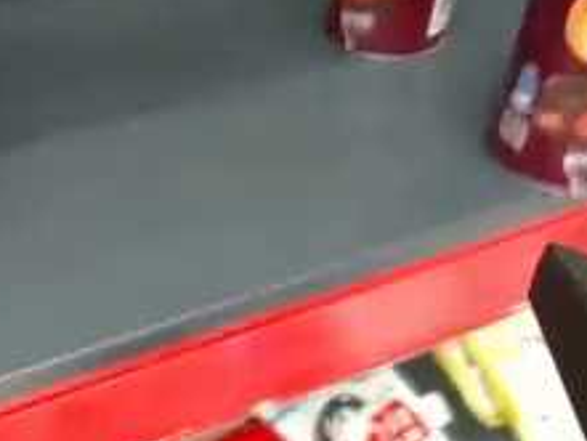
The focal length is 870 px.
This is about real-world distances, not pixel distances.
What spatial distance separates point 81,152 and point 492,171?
18.9 cm

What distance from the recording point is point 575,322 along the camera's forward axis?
0.125 metres

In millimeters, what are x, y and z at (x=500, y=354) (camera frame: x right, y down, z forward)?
(192, 129, 847)

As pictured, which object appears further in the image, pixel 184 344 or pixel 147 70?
pixel 147 70

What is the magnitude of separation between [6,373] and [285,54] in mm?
255

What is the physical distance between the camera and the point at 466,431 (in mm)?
807

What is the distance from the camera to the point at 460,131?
43.6 cm

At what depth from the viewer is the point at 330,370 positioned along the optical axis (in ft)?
1.170

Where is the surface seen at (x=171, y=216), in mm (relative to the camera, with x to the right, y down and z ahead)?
(-53, -1, 375)

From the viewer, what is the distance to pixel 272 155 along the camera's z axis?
414 millimetres

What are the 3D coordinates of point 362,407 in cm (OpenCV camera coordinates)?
(5.9, 16.4, 75.7)

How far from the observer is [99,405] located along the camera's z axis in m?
0.305

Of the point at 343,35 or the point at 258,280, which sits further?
the point at 343,35

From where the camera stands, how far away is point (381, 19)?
18.84 inches

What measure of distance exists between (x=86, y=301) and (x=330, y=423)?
44.6cm

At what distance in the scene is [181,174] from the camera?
399 mm

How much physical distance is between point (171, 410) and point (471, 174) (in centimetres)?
17.8

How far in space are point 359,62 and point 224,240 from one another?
0.163 metres

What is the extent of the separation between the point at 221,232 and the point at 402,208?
80mm

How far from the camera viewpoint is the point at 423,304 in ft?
1.209
